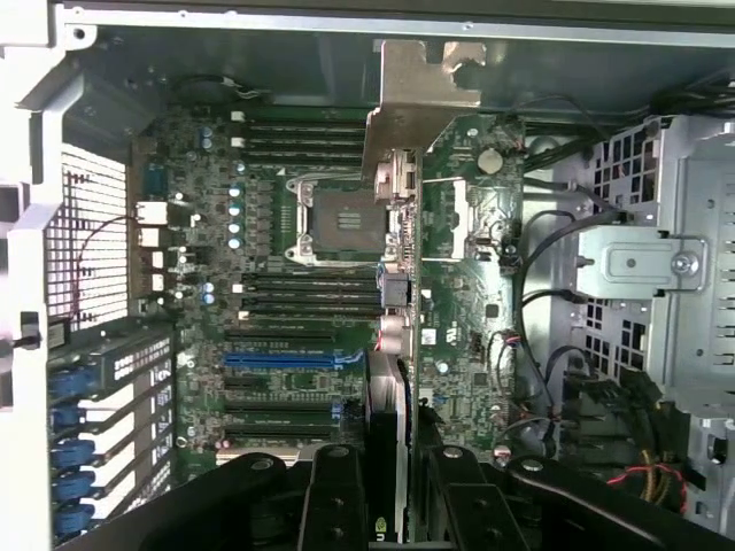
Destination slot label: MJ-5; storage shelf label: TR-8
Tell me the distance from the viewpoint to the green motherboard @ (208, 346). In metres, please. Answer: 0.376 m or so.
The green motherboard @ (208, 346) is how far from the processor socket @ (339, 219)? In metres, please. Answer: Around 0.151 m, point to point.
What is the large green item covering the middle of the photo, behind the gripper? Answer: a computer motherboard
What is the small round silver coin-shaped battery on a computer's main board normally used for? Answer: keeping the clock and settings powered
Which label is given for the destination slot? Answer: MJ-5
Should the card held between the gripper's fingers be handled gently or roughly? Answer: gently
Distance of the processor socket @ (339, 219) from the lens? In metres, please. Answer: About 0.369 m.
